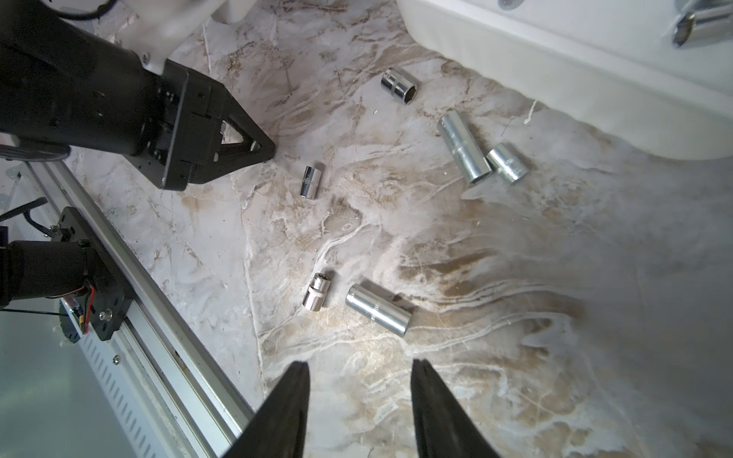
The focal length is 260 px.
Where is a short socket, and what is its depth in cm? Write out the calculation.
Location: (319, 285)
Opposite edges: (309, 309), (324, 275)
Size in pixels = √((324 - 309)² + (309 - 275)²) = 37 px
Physical size ≈ 2.8 cm
Depth = focal length · physical size / size in pixels = 260 · 2.8 / 37 = 19.7 cm
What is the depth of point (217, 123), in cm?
15.9
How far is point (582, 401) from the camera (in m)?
0.148
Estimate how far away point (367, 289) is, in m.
0.194
